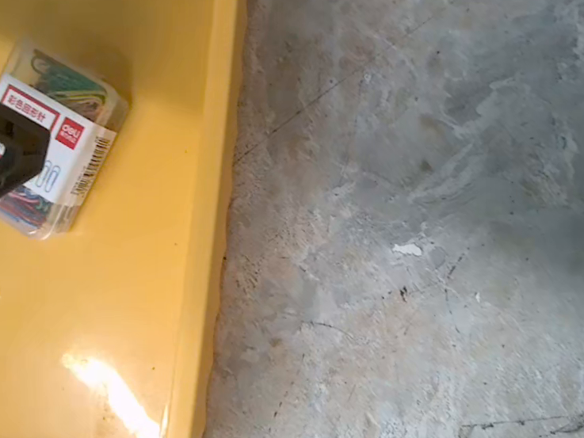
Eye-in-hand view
Query: How far off is the surface at (566, 355) from whoever took this picture?
Result: 8.3in
Query: How far away from the viewer does the surface at (2, 229) sit?
Result: 9.7in
Query: Does the surface at (199, 273) or the surface at (441, 197) sit farther from the camera?
Result: The surface at (441, 197)
Query: Does the surface at (282, 375) fall at a range of less than 4in from the camera?
Result: Nope
Query: Please tell me the depth of the surface at (20, 207) as seen from the camera.
Result: 8.8in
Query: What's the z-distance of the surface at (570, 378) from the camera?
Result: 8.2in
